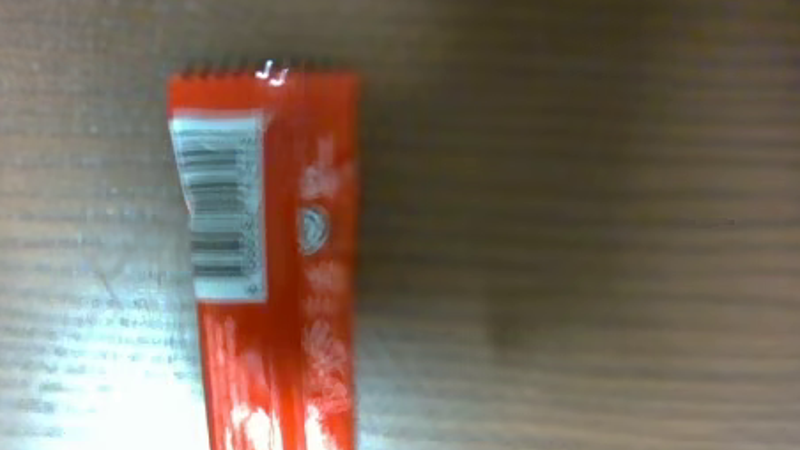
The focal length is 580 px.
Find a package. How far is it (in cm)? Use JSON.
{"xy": [264, 121], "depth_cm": 9.0}
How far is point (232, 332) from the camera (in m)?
0.099
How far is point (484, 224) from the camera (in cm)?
11.5
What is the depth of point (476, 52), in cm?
10.7
